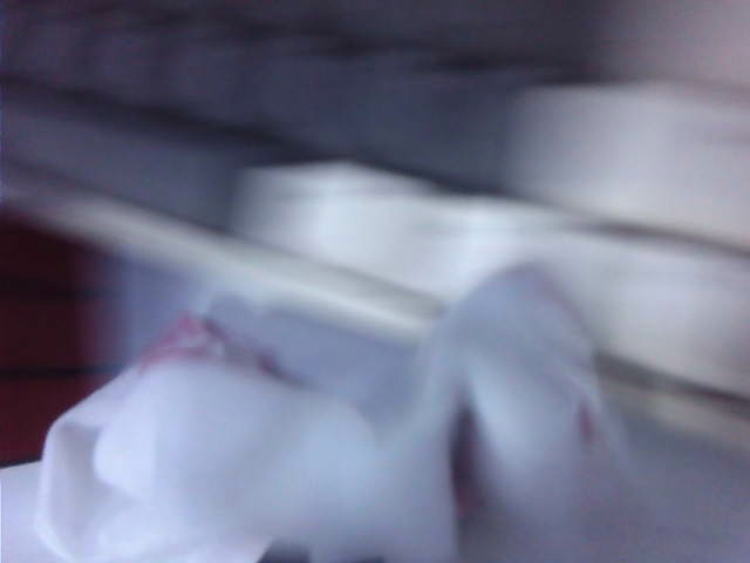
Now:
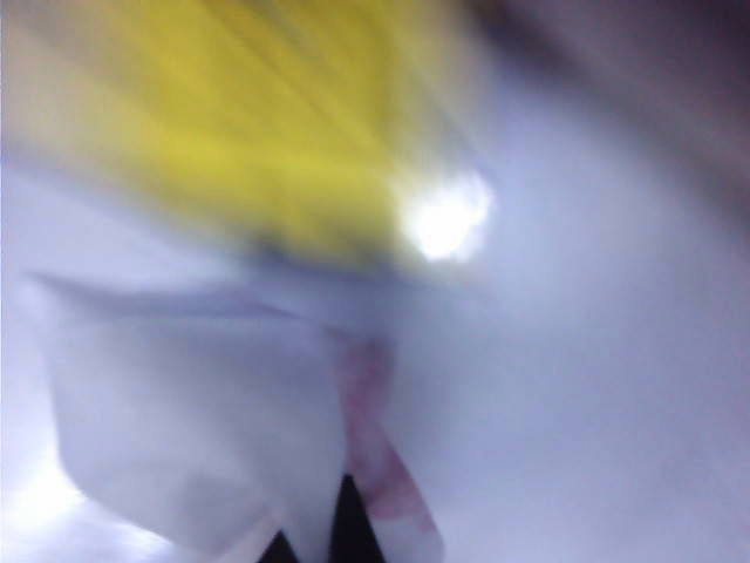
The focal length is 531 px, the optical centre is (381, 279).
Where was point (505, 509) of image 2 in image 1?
out of view
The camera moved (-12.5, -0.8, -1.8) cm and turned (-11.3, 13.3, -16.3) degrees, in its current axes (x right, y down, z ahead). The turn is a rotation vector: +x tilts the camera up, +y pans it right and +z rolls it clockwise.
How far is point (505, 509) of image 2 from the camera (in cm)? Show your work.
In image 1: out of view, so can't triangulate
Depth ≈ 14.2 cm
